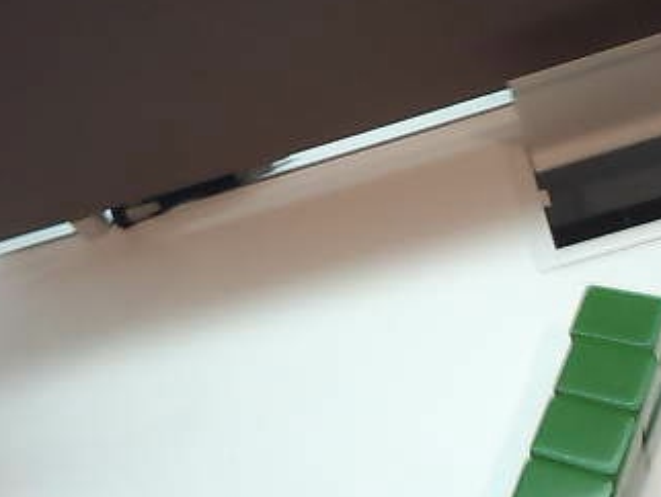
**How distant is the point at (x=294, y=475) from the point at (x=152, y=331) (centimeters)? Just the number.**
16.5

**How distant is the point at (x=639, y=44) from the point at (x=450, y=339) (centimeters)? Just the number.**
21.5

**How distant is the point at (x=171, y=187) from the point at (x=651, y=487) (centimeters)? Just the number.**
38.7

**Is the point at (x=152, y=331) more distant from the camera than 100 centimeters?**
no

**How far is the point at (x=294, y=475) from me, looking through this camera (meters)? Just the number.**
0.517

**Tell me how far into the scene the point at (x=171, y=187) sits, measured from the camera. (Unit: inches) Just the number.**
26.4

